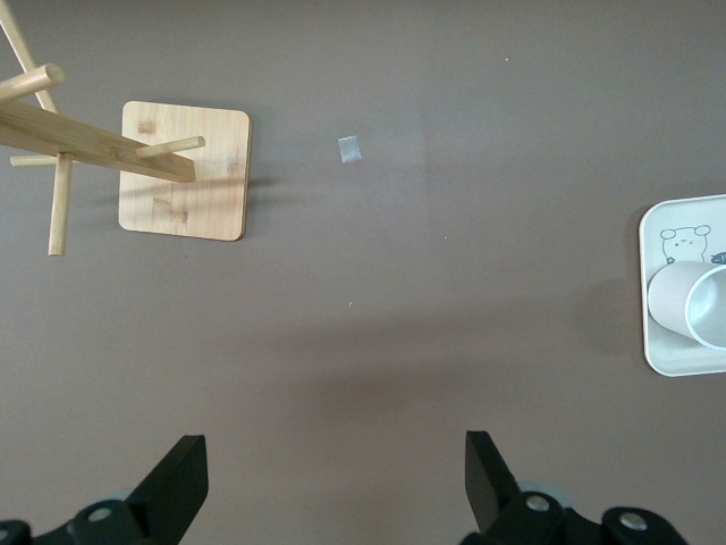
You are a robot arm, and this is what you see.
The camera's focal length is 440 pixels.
Say whether the surface at <243, 350> is located less than 340mm from the camera that shot this.
[A] Yes [B] No
[B] No
Say whether the surface at <556, 323> is located less than 1000mm from the camera that shot this.
[A] No [B] Yes
[B] Yes
Say whether the surface at <453, 455> is located less than 770mm from the camera that shot this.
[A] Yes [B] No
[A] Yes
Say whether the surface at <440, 84> is located less than 300mm from the camera that shot this.
[A] No [B] Yes
[A] No
Say whether the surface at <133, 514> is located less than 90mm from the camera that shot this.
[A] Yes [B] No
[B] No
Say whether the surface at <213, 233> is located less than 1000mm from the camera that shot this.
[A] Yes [B] No
[A] Yes
What is the depth value of the surface at <672, 182>?
[A] 1027mm [B] 531mm
[B] 531mm
